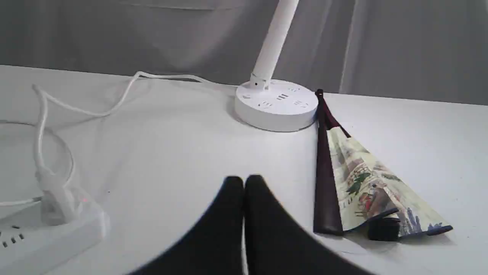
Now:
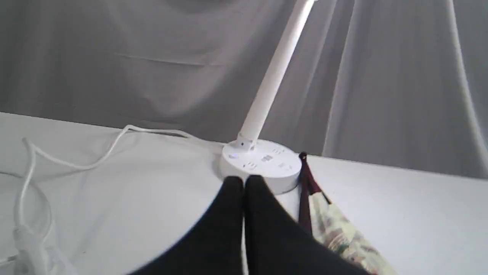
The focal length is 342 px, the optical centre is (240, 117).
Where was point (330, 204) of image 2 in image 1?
[349, 137]
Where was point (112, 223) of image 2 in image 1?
[133, 164]
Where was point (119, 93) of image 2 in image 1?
[128, 44]
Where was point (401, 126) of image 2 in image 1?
[421, 60]
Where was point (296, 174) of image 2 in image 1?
[313, 110]
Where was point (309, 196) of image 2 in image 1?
[327, 131]
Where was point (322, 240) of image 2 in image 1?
[342, 170]
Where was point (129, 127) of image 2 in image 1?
[139, 74]
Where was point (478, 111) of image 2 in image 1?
out of view
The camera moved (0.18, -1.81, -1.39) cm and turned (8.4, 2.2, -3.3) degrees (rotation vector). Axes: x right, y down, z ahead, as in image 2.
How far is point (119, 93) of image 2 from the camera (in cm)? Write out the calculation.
Match in image 1: (128, 44)
Lens distortion: small
Corrected for the turn = (128, 44) rotated by (-8.4, -2.2, 3.3) degrees = (119, 88)
Shift in y = 88 − 93 = -5 px, too small to triangulate
Depth by eye ≈ 146.6 cm
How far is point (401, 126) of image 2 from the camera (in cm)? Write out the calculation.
Match in image 1: (421, 60)
Lens distortion: small
Corrected for the turn = (421, 60) rotated by (-8.4, -2.2, 3.3) degrees = (404, 121)
Shift in y = 121 − 126 = -5 px, too small to triangulate
Depth by eye ≈ 144.9 cm
